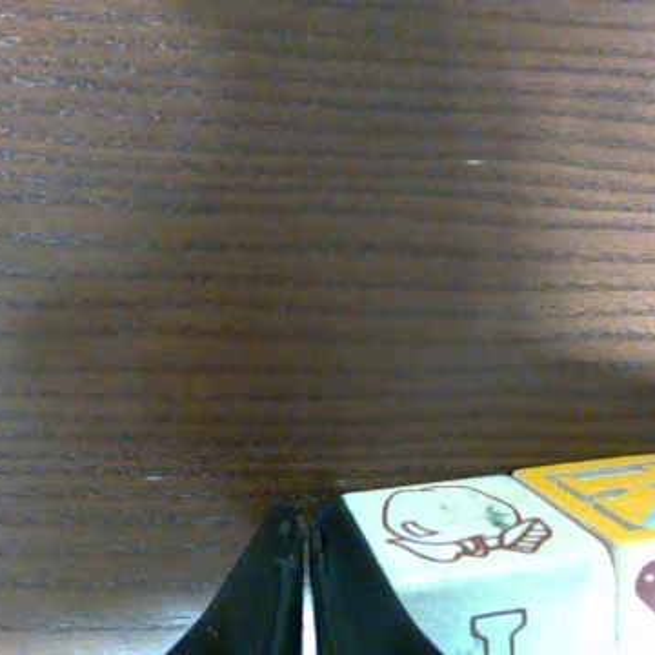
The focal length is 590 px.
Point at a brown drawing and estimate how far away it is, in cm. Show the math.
Location: (450, 524)
Edge pixels: (384, 524), (546, 524)
Size in pixels = 546 - 384 = 162 px
Actual size: about 2.5 cm
Distance from the camera = focal length * actual size / size in pixels = 590 * 2.5 / 162 = 9.1 cm
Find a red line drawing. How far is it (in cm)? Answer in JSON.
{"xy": [499, 626], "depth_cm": 8.1}
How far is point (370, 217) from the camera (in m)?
0.097
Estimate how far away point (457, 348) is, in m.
0.102
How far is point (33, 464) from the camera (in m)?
0.093
